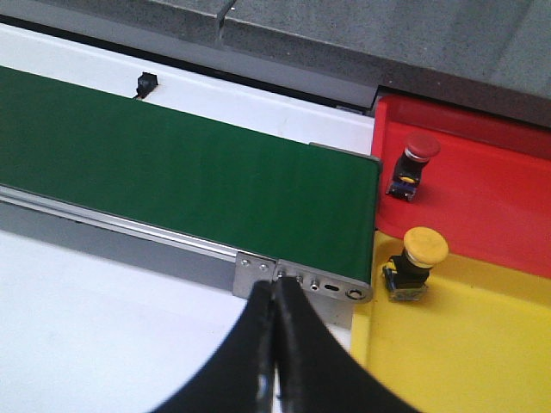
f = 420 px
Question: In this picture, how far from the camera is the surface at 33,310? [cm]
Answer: It's about 36.2 cm away.

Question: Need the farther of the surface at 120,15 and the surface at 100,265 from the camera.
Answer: I think the surface at 120,15.

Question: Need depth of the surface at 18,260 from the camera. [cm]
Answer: Around 39.4 cm.

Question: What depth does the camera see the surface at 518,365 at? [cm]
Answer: Maybe 37.8 cm.

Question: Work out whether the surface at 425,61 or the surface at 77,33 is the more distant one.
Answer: That would be the surface at 77,33.

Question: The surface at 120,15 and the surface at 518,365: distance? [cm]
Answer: I'd say 61.6 cm.

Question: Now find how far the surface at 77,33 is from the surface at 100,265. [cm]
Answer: Roughly 40.8 cm in a straight line.

